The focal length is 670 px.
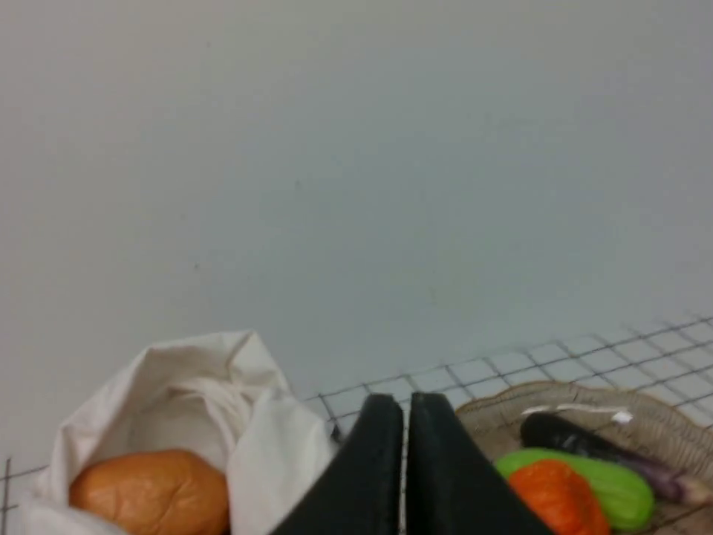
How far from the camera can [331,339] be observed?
65.9 centimetres

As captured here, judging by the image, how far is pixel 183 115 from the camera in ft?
1.76

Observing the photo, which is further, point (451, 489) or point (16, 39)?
point (16, 39)

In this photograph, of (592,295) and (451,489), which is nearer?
(451,489)

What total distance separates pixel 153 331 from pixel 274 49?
26.2 cm

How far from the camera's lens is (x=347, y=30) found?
0.55 metres

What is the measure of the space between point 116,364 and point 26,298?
9.3 centimetres

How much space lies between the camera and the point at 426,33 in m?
0.57

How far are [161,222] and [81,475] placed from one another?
24.5 cm

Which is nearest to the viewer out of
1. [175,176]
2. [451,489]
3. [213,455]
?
[451,489]

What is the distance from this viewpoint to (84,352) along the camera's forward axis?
1.920 feet

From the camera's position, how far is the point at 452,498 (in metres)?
0.08

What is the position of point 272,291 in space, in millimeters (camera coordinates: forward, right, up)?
(620, -77, -22)

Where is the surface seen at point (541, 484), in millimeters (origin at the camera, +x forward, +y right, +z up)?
(443, 124, -145)

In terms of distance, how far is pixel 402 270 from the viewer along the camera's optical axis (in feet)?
2.15

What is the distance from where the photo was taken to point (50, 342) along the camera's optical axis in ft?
1.88

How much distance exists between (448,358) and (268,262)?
231mm

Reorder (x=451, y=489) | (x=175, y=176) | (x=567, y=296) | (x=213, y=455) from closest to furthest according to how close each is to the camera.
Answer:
(x=451, y=489) → (x=213, y=455) → (x=175, y=176) → (x=567, y=296)

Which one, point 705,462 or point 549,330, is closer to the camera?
point 705,462

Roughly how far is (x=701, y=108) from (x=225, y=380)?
0.57 meters

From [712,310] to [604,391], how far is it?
308 mm

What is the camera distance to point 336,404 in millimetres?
663

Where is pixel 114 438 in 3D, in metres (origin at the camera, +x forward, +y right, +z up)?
(0.388, -0.137, -0.097)
